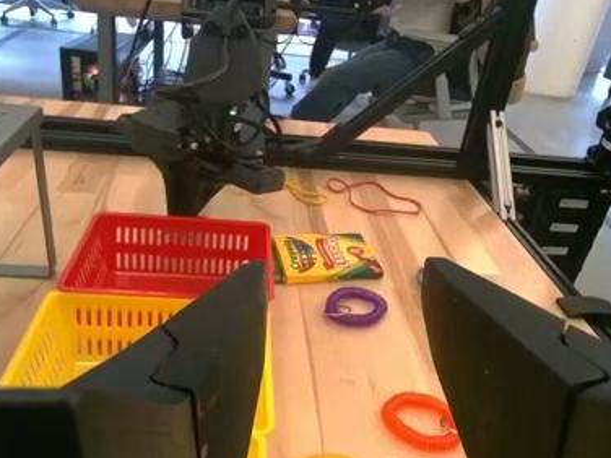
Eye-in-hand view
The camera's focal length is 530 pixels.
### If I poke the red basket at <147, 255> on its left side, will it slide toward the centre of the photo?
Yes.

### If the image centre were the origin and the x-axis pointed right, would the red basket at <147, 255>'s x value be negative or positive?
Negative.

